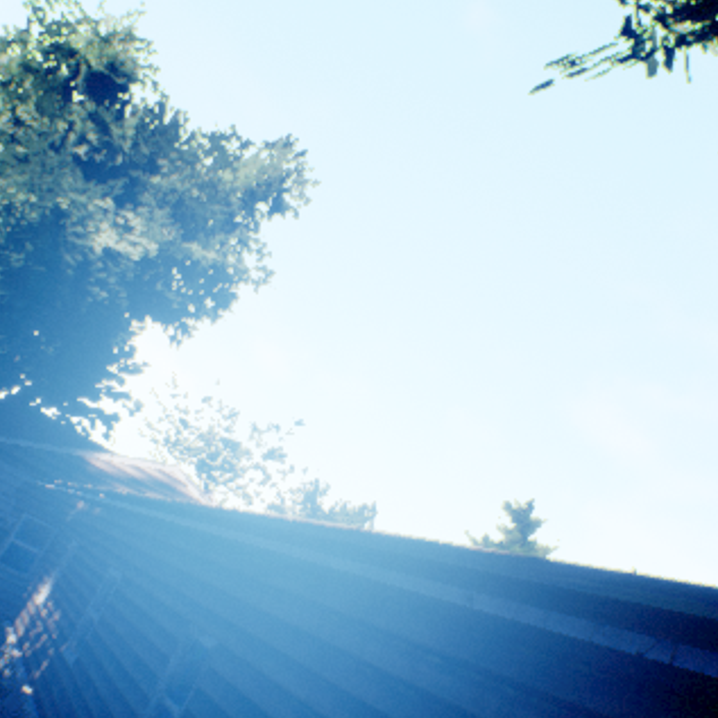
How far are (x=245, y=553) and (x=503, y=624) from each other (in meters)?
5.58

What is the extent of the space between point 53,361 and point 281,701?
109 feet

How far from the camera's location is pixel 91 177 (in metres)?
37.6

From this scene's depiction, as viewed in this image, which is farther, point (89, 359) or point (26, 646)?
point (89, 359)

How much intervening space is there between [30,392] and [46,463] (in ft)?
54.8

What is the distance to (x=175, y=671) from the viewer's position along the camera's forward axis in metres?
7.83

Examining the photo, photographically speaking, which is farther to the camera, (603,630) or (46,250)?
(46,250)

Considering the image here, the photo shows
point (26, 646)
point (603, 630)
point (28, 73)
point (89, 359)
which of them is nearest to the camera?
point (603, 630)

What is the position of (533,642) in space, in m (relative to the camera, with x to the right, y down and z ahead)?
(0.90, 1.47, 3.69)

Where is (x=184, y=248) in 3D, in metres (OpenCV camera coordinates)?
(-8.98, -5.60, 37.25)

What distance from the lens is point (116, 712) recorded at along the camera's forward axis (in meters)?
8.31

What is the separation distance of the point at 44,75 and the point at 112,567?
107 feet

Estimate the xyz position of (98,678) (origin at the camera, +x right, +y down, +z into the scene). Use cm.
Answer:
(-360, 441, 955)

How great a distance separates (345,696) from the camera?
16.4ft

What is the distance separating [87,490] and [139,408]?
26012 mm

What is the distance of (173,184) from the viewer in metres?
38.2

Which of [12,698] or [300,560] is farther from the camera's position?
[12,698]

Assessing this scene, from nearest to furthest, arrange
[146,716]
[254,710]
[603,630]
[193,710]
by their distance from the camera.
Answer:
[603,630] → [254,710] → [193,710] → [146,716]

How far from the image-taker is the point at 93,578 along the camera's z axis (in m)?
13.0

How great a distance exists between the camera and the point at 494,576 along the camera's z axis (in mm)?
2510

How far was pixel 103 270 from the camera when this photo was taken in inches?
1257

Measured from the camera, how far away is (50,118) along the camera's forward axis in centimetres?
3761

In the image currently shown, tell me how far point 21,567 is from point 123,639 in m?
21.8
